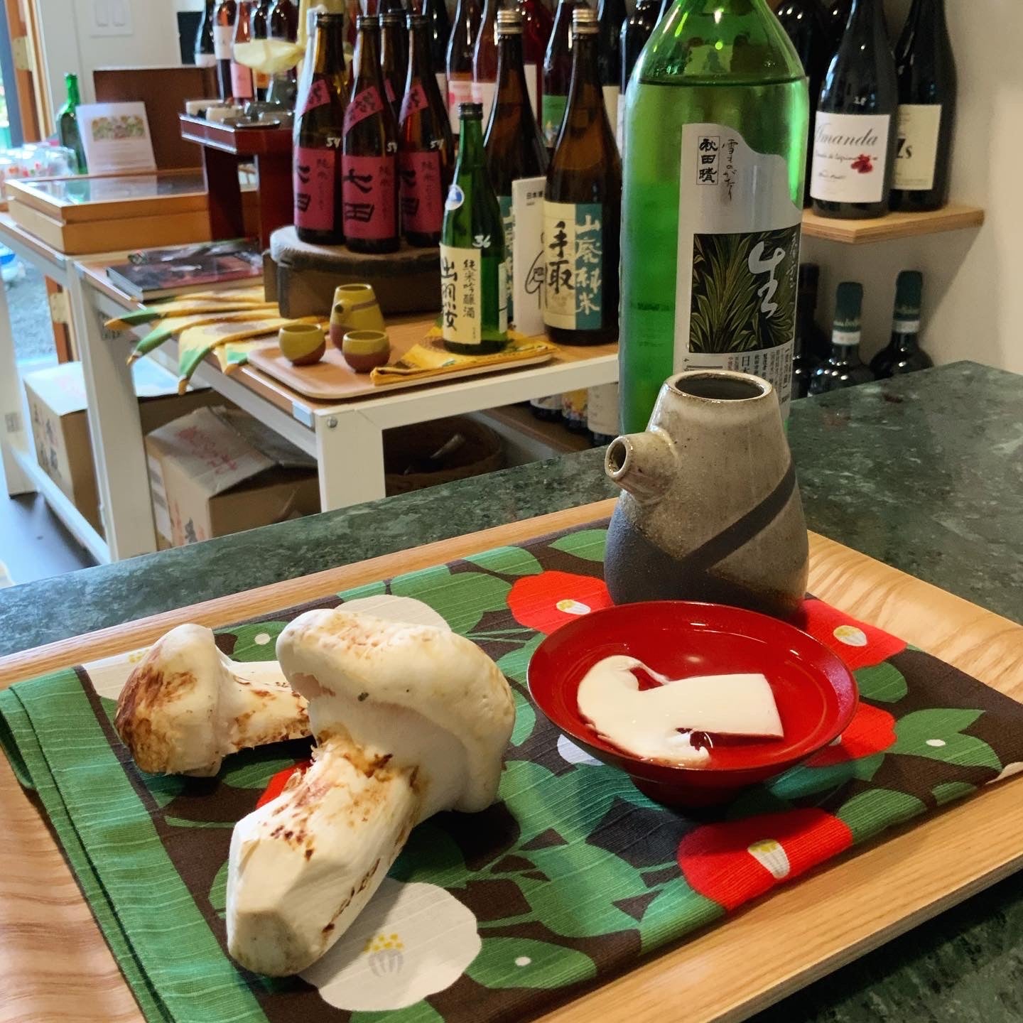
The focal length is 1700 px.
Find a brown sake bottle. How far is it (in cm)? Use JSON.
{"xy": [583, 209], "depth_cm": 196.3}
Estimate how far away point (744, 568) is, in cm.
124.8
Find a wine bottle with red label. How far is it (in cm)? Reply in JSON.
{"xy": [369, 151], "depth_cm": 213.3}
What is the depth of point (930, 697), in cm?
124.1
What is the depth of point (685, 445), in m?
1.24
